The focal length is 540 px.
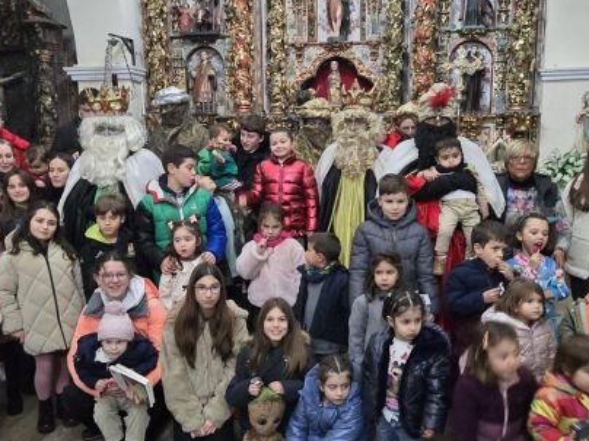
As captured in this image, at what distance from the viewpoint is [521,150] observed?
3.25m

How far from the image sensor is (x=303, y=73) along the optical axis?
7.58 m

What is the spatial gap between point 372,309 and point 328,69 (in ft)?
18.5

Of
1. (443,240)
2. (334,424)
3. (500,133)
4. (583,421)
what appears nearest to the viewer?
(583,421)

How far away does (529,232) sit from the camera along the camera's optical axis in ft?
9.29

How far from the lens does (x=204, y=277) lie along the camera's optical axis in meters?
2.76

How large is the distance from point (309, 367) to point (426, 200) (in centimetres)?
133

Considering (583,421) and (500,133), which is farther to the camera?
(500,133)

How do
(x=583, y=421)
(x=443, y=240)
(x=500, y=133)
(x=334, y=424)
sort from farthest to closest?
(x=500, y=133)
(x=443, y=240)
(x=334, y=424)
(x=583, y=421)

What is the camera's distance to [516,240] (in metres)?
3.03

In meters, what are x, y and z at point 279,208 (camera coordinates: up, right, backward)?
(0.07, -0.09, -3.33)

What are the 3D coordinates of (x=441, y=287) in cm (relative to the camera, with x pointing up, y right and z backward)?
(-43, 94, -346)

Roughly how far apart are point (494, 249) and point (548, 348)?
547 millimetres

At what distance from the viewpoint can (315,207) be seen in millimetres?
3749

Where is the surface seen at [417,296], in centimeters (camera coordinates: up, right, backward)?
(-35, 57, -250)

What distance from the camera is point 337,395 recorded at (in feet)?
8.22

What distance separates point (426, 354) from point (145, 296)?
156 centimetres

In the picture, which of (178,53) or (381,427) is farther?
(178,53)

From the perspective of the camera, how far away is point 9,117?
7.28m

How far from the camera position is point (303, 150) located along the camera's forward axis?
491cm

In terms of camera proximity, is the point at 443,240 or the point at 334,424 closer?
the point at 334,424

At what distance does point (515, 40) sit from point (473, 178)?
14.6 feet

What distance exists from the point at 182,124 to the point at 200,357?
2446 mm
